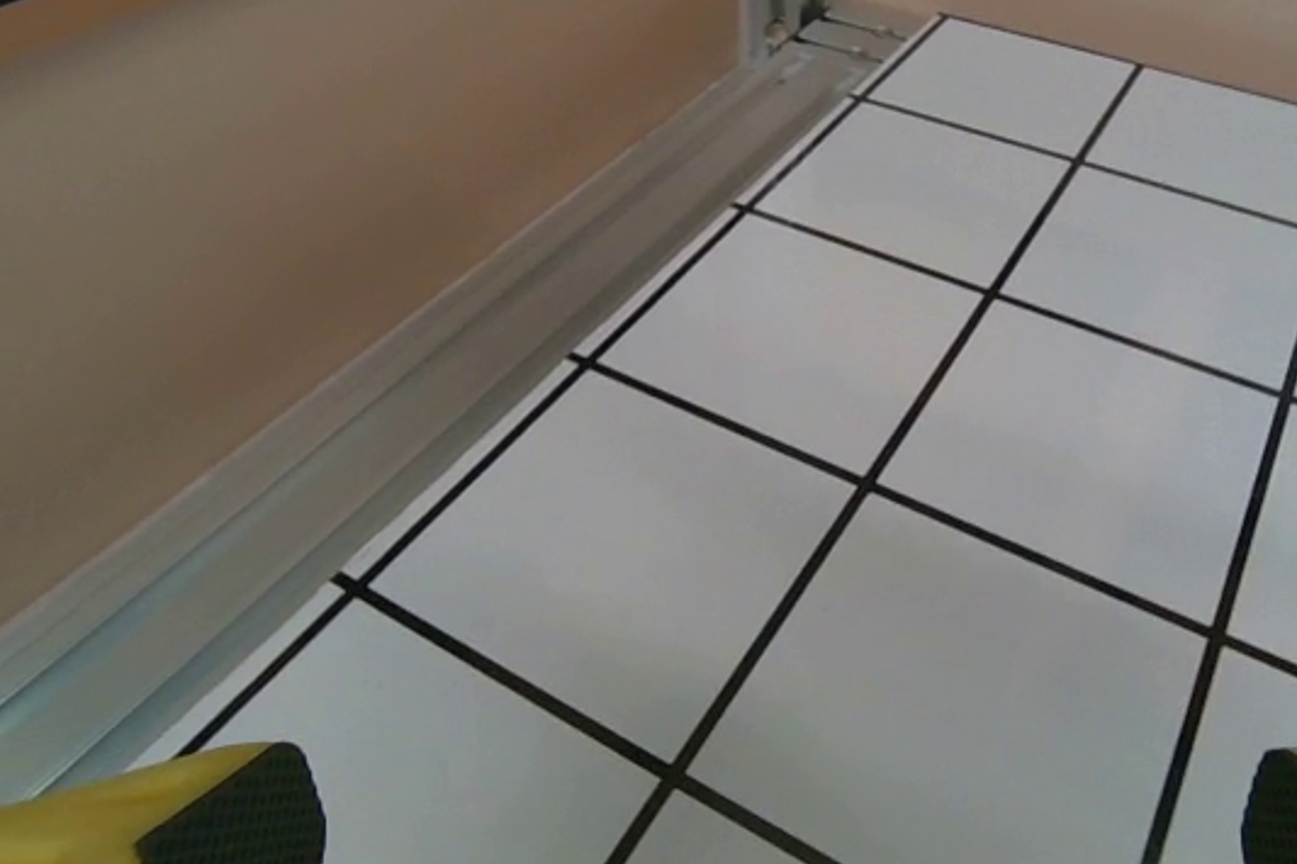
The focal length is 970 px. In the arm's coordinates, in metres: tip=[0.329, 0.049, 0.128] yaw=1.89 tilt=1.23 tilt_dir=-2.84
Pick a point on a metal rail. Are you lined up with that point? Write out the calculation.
Metal rail: at (410, 446)
Going straight down, the gripper lands: below the image
Offset right in the image ≈ -0.105 m
Offset up in the image ≈ 0.156 m
Image right, in the arm's axes = (cos(yaw), sin(yaw)) = (cos(1.89), sin(1.89)) = (-0.314, 0.949)
Image up, in the arm's axes = (-sin(yaw), cos(yaw)) = (-0.949, -0.314)
Move = offset right × image right + offset up × image up = -0.105 × (-0.314, 0.949) + 0.156 × (-0.949, -0.314) = (-0.115, -0.149) m
Target = tip + move = (0.329, 0.049) + (-0.115, -0.149) = (0.214, -0.100) m
Length of the move = √((-0.115)² + (-0.149)²) = 0.188 m
Lined up (within 0.02 m)? 0.188 ≥ 0.02, so no
